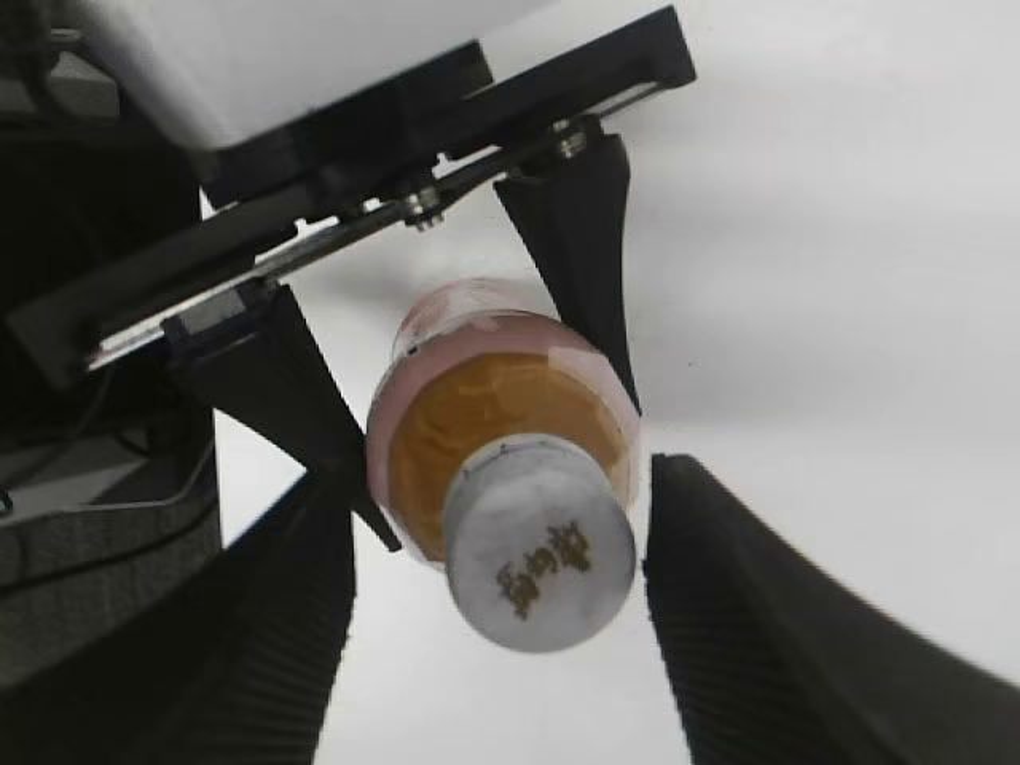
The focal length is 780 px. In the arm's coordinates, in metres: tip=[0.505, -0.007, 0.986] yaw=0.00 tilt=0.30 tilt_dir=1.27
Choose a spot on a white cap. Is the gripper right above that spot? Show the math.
White cap: pixel (541, 558)
Spot straight below the gripper: (506, 517)
Error right in the image ≈ 0.004 m
Error up in the image ≈ -0.003 m
Image right, in the arm's axes = (cos(yaw), sin(yaw)) = (cos(0.00), sin(0.00)) = (1.000, 0.000)
Image up, in the arm's axes = (-sin(yaw), cos(yaw)) = (0.000, 1.000)
Move = error right × image right + error up × image up = 0.004 × (1.000, 0.000) + (-0.003) × (0.000, 1.000) = (0.004, -0.003) m
Goal = tip + move = (0.505, -0.007) + (0.004, -0.003) = (0.509, -0.010) m
Length of the move = √(0.004² + (-0.003)²) = 0.005 m
Lined up (within 0.02 m)? 0.005 < 0.02, so yes
